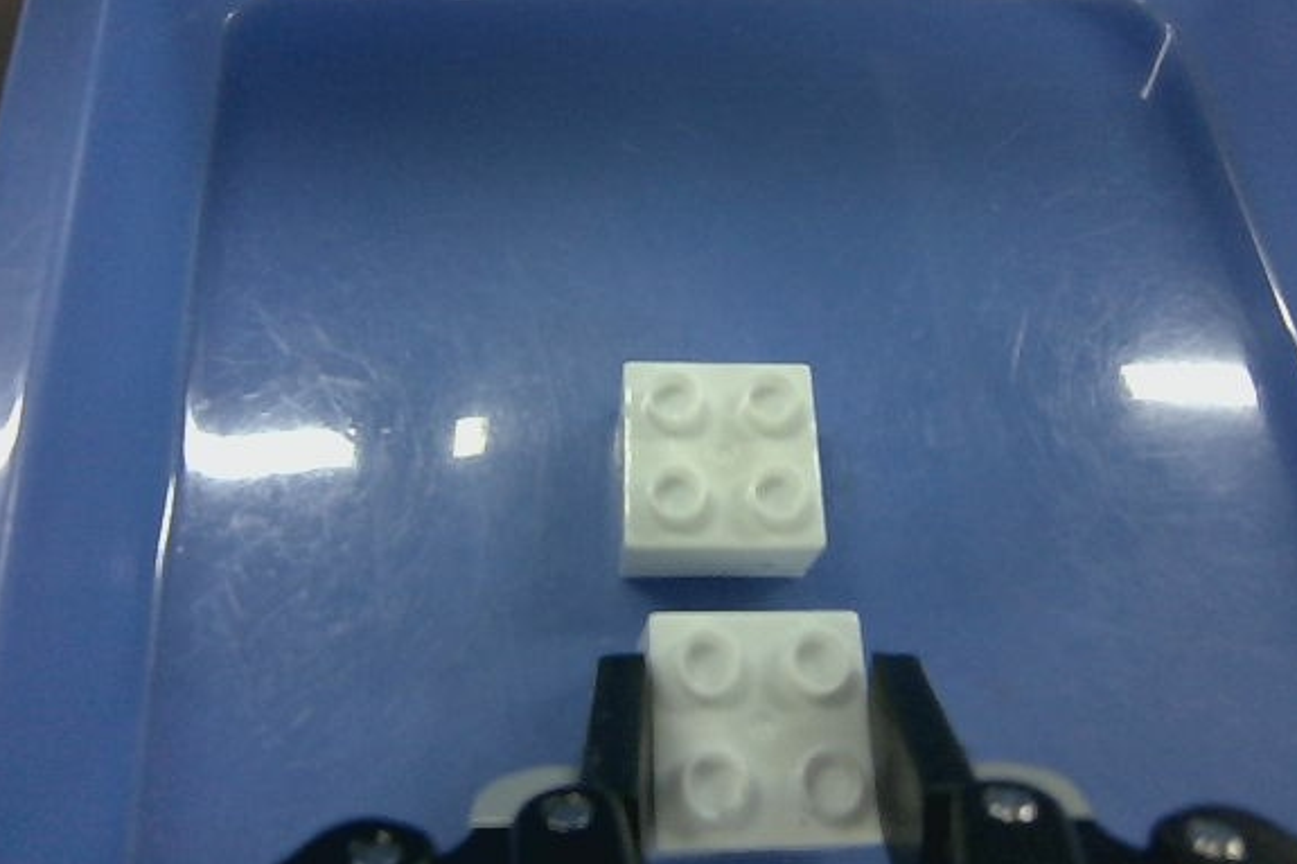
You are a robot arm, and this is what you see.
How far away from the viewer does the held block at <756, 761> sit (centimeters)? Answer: 14 cm
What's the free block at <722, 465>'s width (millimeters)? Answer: 32 mm
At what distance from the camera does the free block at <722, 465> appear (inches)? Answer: 7 in
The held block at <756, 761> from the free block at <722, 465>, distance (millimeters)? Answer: 45 mm
